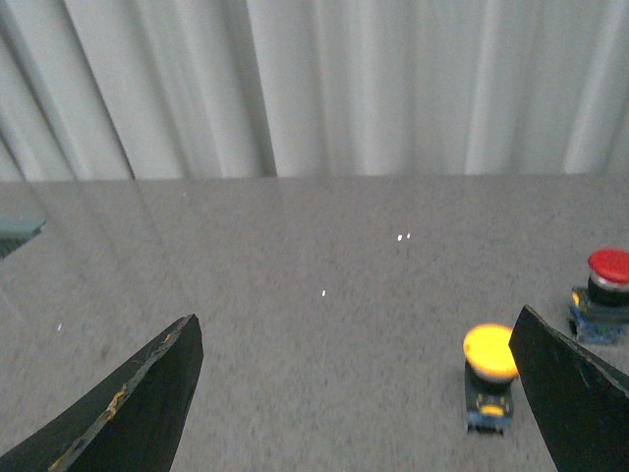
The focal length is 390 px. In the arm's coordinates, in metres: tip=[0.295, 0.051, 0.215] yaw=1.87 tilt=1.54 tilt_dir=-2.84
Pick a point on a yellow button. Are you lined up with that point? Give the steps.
Yellow button: pixel (486, 343)
Spot straight below the gripper: below the image
Offset right in the image ≈ 0.086 m
Offset up in the image ≈ 0.099 m
Image right, in the arm's axes = (cos(yaw), sin(yaw)) = (cos(1.87), sin(1.87)) = (-0.295, 0.956)
Image up, in the arm's axes = (-sin(yaw), cos(yaw)) = (-0.956, -0.295)
Move = offset right · image right + offset up · image up = 0.086 · (-0.295, 0.956) + 0.099 · (-0.956, -0.295) = (-0.120, 0.053) m
New position = tip + move = (0.295, 0.051) + (-0.120, 0.053) = (0.175, 0.104) m
Distance to move = √((-0.120)² + 0.053²) = 0.131 m
Lined up (within 0.02 m)? 0.131 ≥ 0.02, so no
